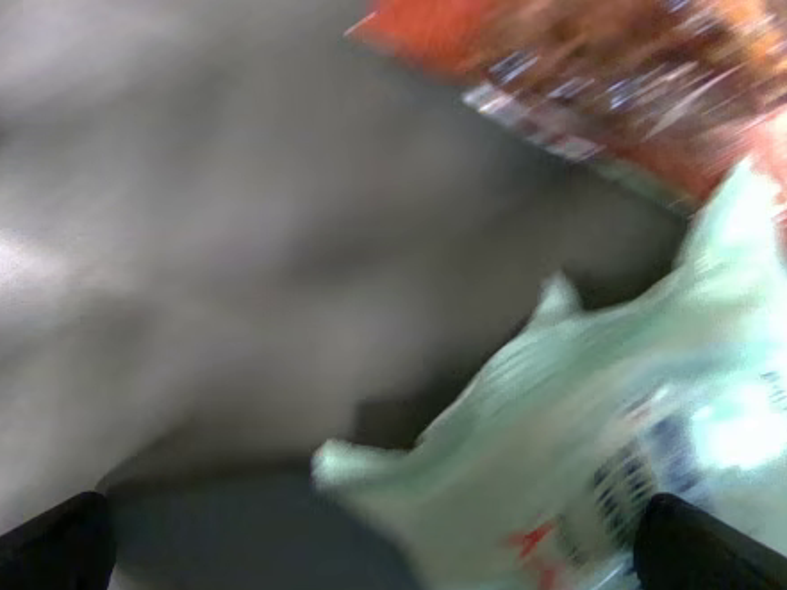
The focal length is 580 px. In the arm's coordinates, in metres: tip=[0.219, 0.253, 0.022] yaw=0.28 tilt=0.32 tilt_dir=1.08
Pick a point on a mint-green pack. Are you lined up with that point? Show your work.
Mint-green pack: pixel (645, 398)
Going straight down, the gripper lands at: (363, 523)
Error right in the image ≈ 0.041 m
Error up in the image ≈ 0.024 m
Image right, in the arm's axes = (cos(yaw), sin(yaw)) = (cos(0.28), sin(0.28)) = (0.961, 0.276)
Image up, in the arm's axes = (-sin(yaw), cos(yaw)) = (-0.276, 0.961)
Move = error right · image right + error up · image up = 0.041 · (0.961, 0.276) + 0.024 · (-0.276, 0.961) = (0.033, 0.034) m
Goal = tip + move = (0.219, 0.253) + (0.033, 0.034) = (0.252, 0.287) m
Distance to move = √(0.033² + 0.034²) = 0.047 m
Lined up (within 0.02 m)? 0.047 ≥ 0.02, so no
